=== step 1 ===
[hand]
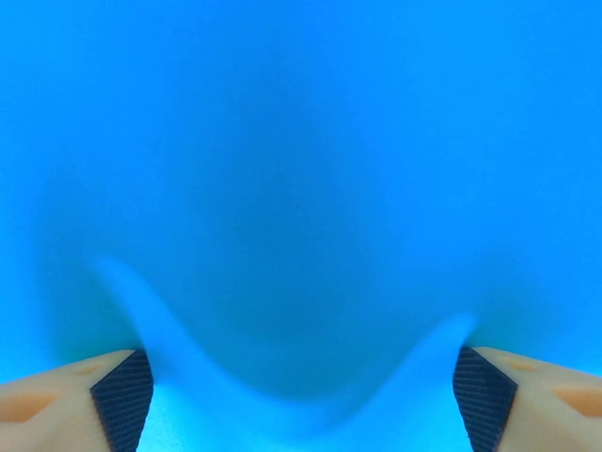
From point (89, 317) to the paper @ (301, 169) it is 0.06 m.
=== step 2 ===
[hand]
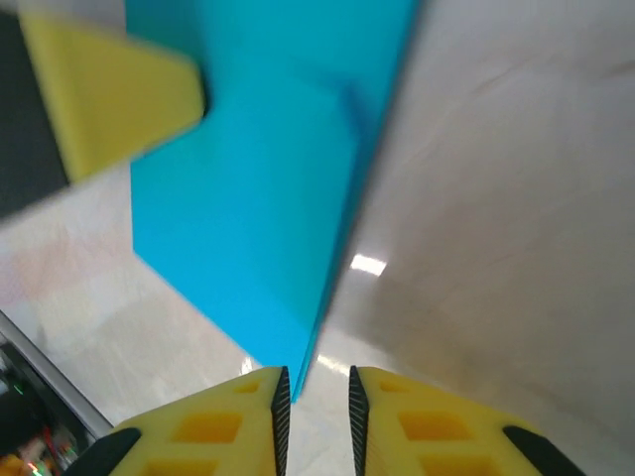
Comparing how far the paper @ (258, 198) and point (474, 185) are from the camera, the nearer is point (474, 185).
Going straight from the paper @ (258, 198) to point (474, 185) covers 0.06 m.
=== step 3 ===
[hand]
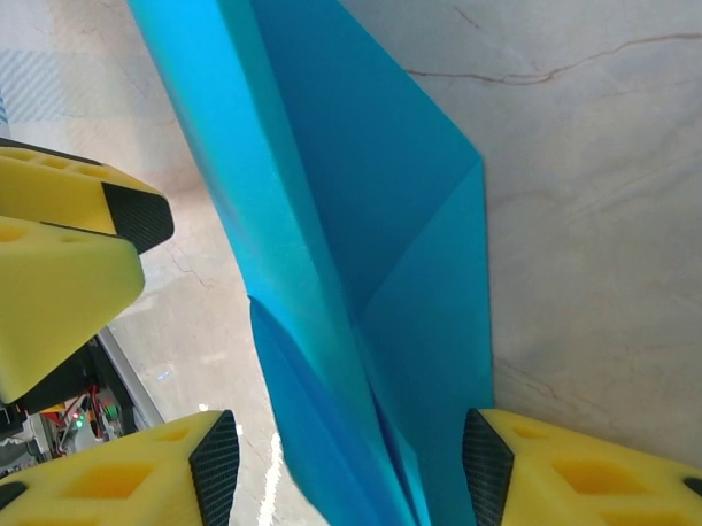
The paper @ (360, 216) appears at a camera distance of 0.10 m.
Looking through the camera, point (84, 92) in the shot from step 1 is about 0.06 m away.
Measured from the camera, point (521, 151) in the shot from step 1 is 0.07 m away.
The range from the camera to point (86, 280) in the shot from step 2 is 0.22 m.
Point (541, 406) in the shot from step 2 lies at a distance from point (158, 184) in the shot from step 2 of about 0.13 m.
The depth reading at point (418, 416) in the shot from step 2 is 0.07 m.
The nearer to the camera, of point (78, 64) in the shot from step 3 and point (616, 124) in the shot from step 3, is point (616, 124) in the shot from step 3.
